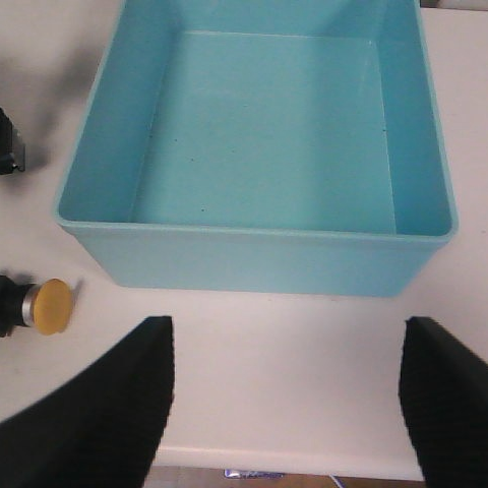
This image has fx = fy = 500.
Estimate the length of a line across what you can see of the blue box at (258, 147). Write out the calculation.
Actual span ~ 23.4 cm
Opposite edges: (76, 147), (442, 147)
Apparent span = 442 - 76 = 366 px
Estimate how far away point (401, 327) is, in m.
0.372
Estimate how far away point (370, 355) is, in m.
0.361
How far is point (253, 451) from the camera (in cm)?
32.6
